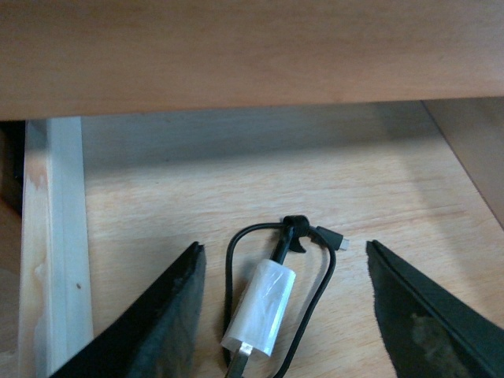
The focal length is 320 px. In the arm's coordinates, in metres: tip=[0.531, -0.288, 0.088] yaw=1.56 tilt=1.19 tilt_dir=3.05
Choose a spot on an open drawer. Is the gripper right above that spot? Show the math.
Open drawer: pixel (237, 190)
Where the gripper would land: (233, 321)
Gap right in the picture ≈ 0.003 m
Gap up in the picture ≈ 0.108 m
Picture right, in the arm's axes = (cos(yaw), sin(yaw)) = (cos(1.56), sin(1.56)) = (0.011, 1.000)
Picture up, in the arm's axes = (-sin(yaw), cos(yaw)) = (-1.000, 0.011)
Move = gap right × picture right + gap up × picture up = 0.003 × (0.011, 1.000) + 0.108 × (-1.000, 0.011) = (-0.108, 0.004) m
Goal = tip + move = (0.531, -0.288) + (-0.108, 0.004) = (0.423, -0.284) m
Length of the move = √((-0.108)² + 0.004²) = 0.108 m
Lined up (within 0.02 m)? 0.108 ≥ 0.02, so no
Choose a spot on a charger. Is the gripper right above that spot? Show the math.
Charger: pixel (260, 308)
Where the gripper would land: (233, 321)
Gap right in the picture ≈ 0.015 m
Gap up in the picture ≈ 0.008 m
Picture right, in the arm's axes = (cos(yaw), sin(yaw)) = (cos(1.56), sin(1.56)) = (0.011, 1.000)
Picture up, in the arm's axes = (-sin(yaw), cos(yaw)) = (-1.000, 0.011)
Move = gap right × picture right + gap up × picture up = 0.015 × (0.011, 1.000) + 0.008 × (-1.000, 0.011) = (-0.008, 0.015) m
Goal = tip + move = (0.531, -0.288) + (-0.008, 0.015) = (0.523, -0.273) m
Length of the move = √((-0.008)² + 0.015²) = 0.017 m
Lined up (within 0.02 m)? 0.017 < 0.02, so yes
